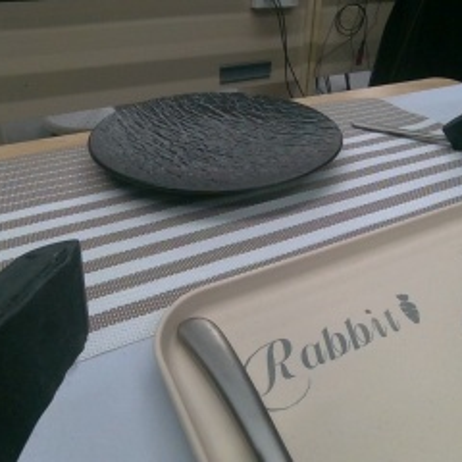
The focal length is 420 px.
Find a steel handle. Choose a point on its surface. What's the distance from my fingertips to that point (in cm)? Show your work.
Where the fingertips would meet: at (267, 257), depth ≈ 11.4 cm
Steel handle: at (231, 391), depth ≈ 16.6 cm
Ahead = object depth − fingertip depth = 16.6 − 11.4 = 5.2 cm
Right of the fingertips ≈ -1.0 cm
Down from the fingertips ≈ 5.7 cm
Distance = √(ahead² + right² + down²) = √(5.2² + (-1.0)² + 5.7²) = 7.8 cm
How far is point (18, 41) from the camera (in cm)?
118.8
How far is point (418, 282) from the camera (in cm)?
22.6
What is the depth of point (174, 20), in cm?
134.2
